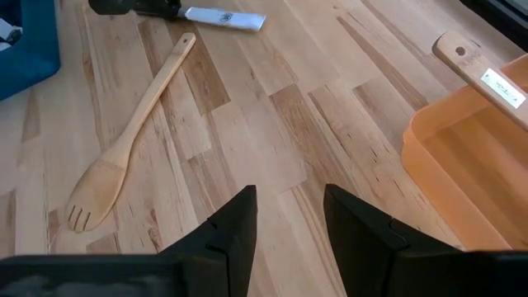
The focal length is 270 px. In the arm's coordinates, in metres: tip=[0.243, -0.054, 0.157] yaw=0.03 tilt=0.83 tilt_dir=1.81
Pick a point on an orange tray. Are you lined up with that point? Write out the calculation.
Orange tray: at (464, 153)
Where the gripper would land, going straight down: (320, 241)
Error right in the picture ≈ 0.148 m
Error up in the picture ≈ 0.080 m
Picture right, in the arm's axes = (cos(yaw), sin(yaw)) = (cos(0.03), sin(0.03)) = (1.000, 0.030)
Picture up, in the arm's axes = (-sin(yaw), cos(yaw)) = (-0.030, 1.000)
Move = error right × picture right + error up × picture up = 0.148 × (1.000, 0.030) + 0.080 × (-0.030, 1.000) = (0.146, 0.084) m
Goal = tip + move = (0.243, -0.054) + (0.146, 0.084) = (0.389, 0.030) m
Length of the move = √(0.146² + 0.084²) = 0.168 m
Lined up (within 0.02 m)? 0.168 ≥ 0.02, so no
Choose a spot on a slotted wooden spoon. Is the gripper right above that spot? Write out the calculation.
Slotted wooden spoon: at (97, 186)
Where the gripper would land, going straight down: (320, 241)
Error right in the picture ≈ -0.259 m
Error up in the picture ≈ 0.066 m
Picture right, in the arm's axes = (cos(yaw), sin(yaw)) = (cos(0.03), sin(0.03)) = (1.000, 0.030)
Picture up, in the arm's axes = (-sin(yaw), cos(yaw)) = (-0.030, 1.000)
Move = error right × picture right + error up × picture up = -0.259 × (1.000, 0.030) + 0.066 × (-0.030, 1.000) = (-0.261, 0.058) m
Goal = tip + move = (0.243, -0.054) + (-0.261, 0.058) = (-0.018, 0.004) m
Length of the move = √((-0.261)² + 0.058²) = 0.267 m
Lined up (within 0.02 m)? 0.267 ≥ 0.02, so no
